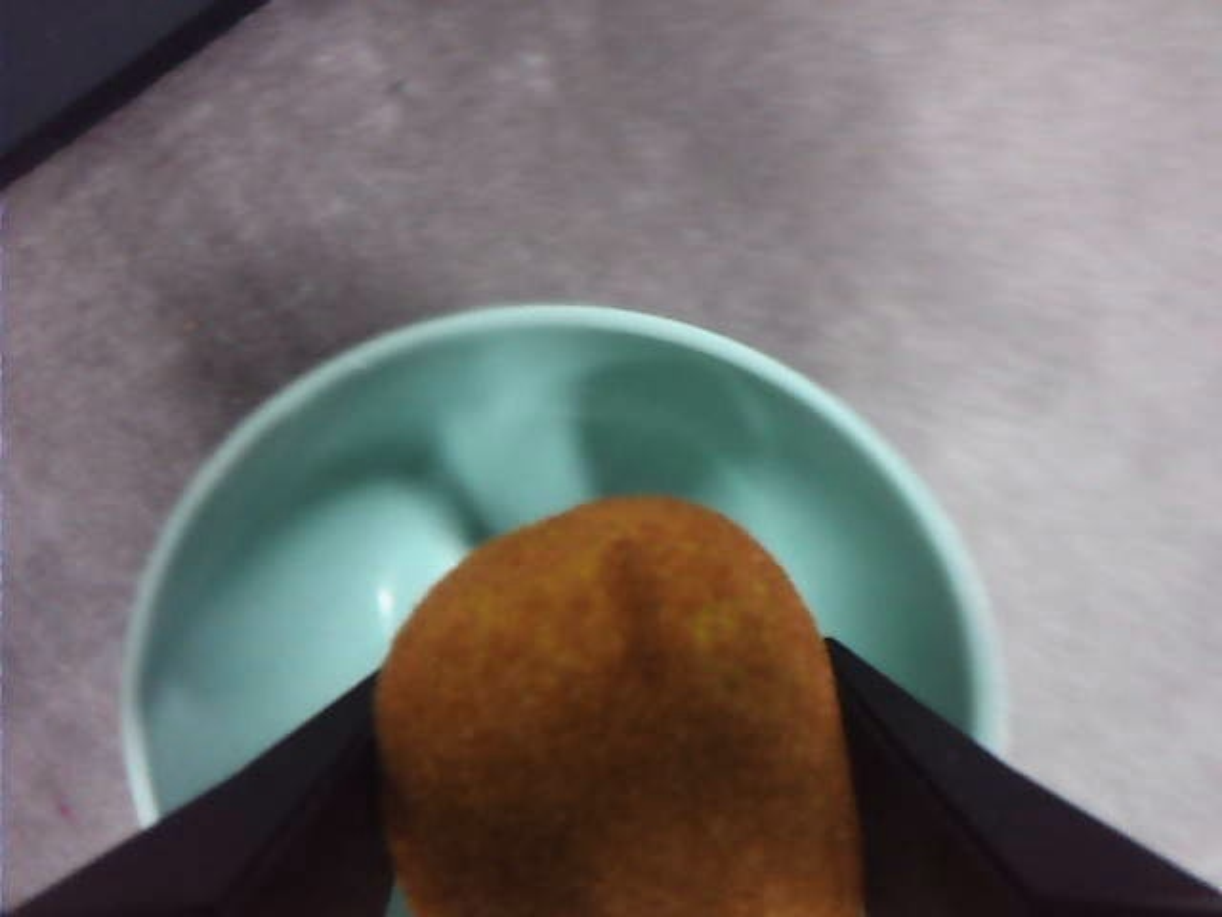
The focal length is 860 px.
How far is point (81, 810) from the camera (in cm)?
18.3
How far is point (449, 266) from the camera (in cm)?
16.7
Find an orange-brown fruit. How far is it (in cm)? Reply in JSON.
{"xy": [613, 740], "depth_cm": 8.6}
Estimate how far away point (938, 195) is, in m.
0.166
